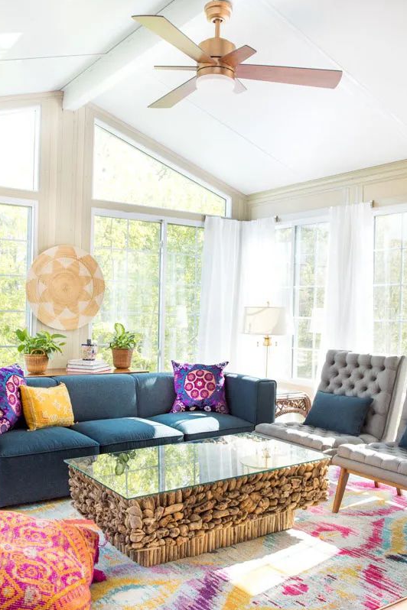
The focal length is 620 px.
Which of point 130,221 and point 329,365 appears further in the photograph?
point 130,221

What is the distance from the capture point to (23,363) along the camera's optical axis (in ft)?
18.2

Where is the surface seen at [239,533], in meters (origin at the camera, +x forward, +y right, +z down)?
(3.14, 0.18, 1.17)

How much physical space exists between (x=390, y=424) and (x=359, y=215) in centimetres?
200

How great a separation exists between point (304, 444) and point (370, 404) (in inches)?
27.8

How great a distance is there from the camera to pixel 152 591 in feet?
8.55

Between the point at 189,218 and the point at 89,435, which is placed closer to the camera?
the point at 89,435

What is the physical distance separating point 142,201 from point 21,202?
1.26 metres

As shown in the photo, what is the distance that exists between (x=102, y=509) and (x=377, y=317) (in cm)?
337

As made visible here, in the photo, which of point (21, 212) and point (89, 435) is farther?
point (21, 212)

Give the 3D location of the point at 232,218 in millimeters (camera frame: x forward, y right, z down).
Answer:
(6912, 319, -961)

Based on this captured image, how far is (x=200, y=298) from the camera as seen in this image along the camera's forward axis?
661cm

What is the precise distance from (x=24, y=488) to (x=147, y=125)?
3.80m

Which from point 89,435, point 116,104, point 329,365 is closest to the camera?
point 89,435

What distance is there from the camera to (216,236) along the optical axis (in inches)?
261

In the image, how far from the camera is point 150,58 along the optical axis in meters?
4.53

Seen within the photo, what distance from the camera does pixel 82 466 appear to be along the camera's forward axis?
122 inches

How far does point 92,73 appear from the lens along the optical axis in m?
5.09

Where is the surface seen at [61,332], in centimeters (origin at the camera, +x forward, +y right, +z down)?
(564, -128, 25)

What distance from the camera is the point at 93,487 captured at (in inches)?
119

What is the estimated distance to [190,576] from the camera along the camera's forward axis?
9.02 ft

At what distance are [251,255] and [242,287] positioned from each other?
1.17 feet

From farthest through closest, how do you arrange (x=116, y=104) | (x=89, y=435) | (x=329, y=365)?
1. (x=116, y=104)
2. (x=329, y=365)
3. (x=89, y=435)
